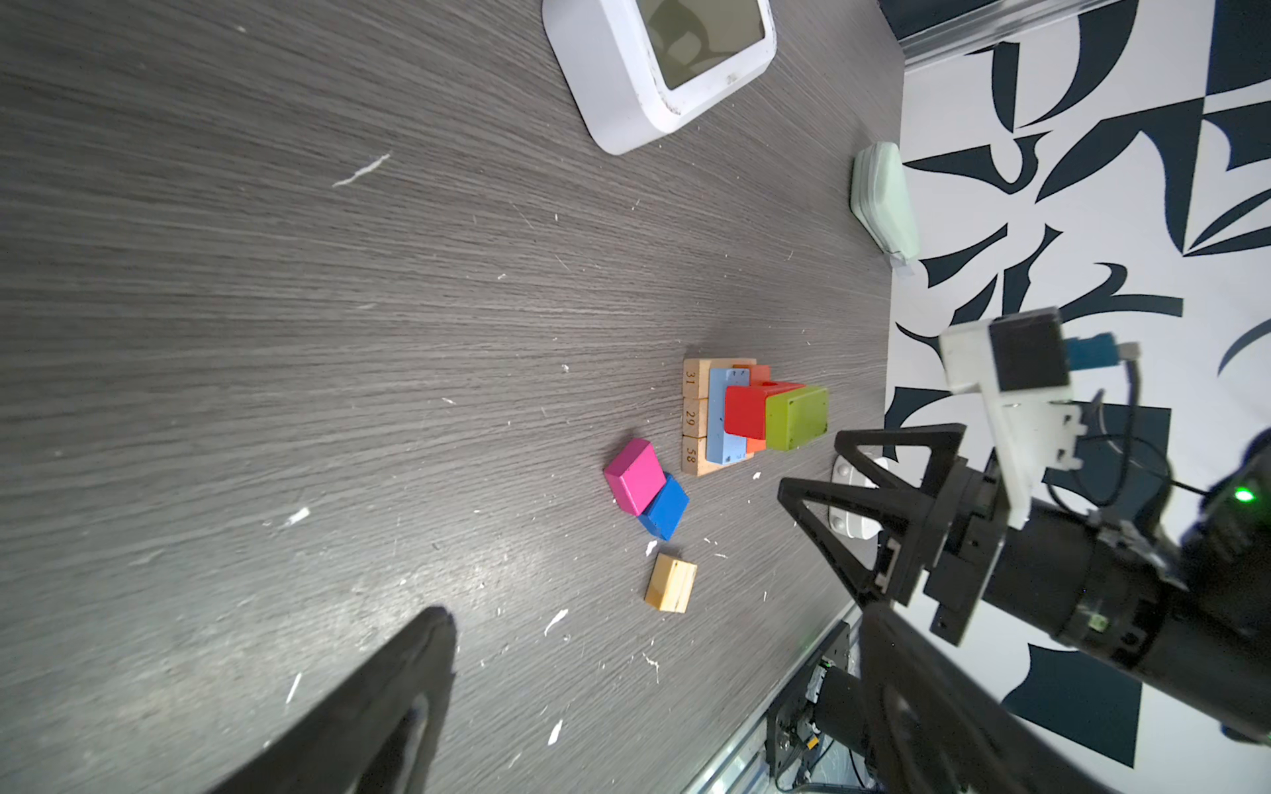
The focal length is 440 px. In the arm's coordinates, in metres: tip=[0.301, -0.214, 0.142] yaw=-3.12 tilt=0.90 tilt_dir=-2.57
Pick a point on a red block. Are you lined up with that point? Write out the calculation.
Red block: at (743, 398)
Spot straight below the gripper: (412, 504)
Error right in the image ≈ 0.187 m
Error up in the image ≈ 0.031 m
Image right, in the arm's axes = (cos(yaw), sin(yaw)) = (cos(-3.12), sin(-3.12)) = (-1.000, -0.022)
Image up, in the arm's axes = (-sin(yaw), cos(yaw)) = (0.022, -1.000)
Move = error right × image right + error up × image up = 0.187 × (-1.000, -0.022) + 0.031 × (0.022, -1.000) = (-0.186, -0.035) m
Goal = tip + move = (0.301, -0.214) + (-0.186, -0.035) = (0.115, -0.249) m
Length of the move = √((-0.186)² + (-0.035)²) = 0.189 m
Lined up (within 0.02 m)? 0.189 ≥ 0.02, so no
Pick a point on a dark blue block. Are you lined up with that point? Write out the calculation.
Dark blue block: at (668, 505)
Spot straight below the gripper: (412, 504)
Error right in the image ≈ 0.145 m
Error up in the image ≈ -0.031 m
Image right, in the arm's axes = (cos(yaw), sin(yaw)) = (cos(-3.12), sin(-3.12)) = (-1.000, -0.022)
Image up, in the arm's axes = (-sin(yaw), cos(yaw)) = (0.022, -1.000)
Move = error right × image right + error up × image up = 0.145 × (-1.000, -0.022) + (-0.031) × (0.022, -1.000) = (-0.146, 0.028) m
Goal = tip + move = (0.301, -0.214) + (-0.146, 0.028) = (0.155, -0.186) m
Length of the move = √((-0.146)² + 0.028²) = 0.149 m
Lined up (within 0.02 m)? 0.149 ≥ 0.02, so no
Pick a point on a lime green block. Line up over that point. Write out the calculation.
Lime green block: at (796, 417)
Spot straight below the gripper: (412, 504)
Error right in the image ≈ 0.194 m
Error up in the image ≈ 0.021 m
Image right, in the arm's axes = (cos(yaw), sin(yaw)) = (cos(-3.12), sin(-3.12)) = (-1.000, -0.022)
Image up, in the arm's axes = (-sin(yaw), cos(yaw)) = (0.022, -1.000)
Move = error right × image right + error up × image up = 0.194 × (-1.000, -0.022) + 0.021 × (0.022, -1.000) = (-0.194, -0.025) m
Goal = tip + move = (0.301, -0.214) + (-0.194, -0.025) = (0.107, -0.239) m
Length of the move = √((-0.194)² + (-0.025)²) = 0.196 m
Already lined up (within 0.02 m)? 0.196 ≥ 0.02, so no
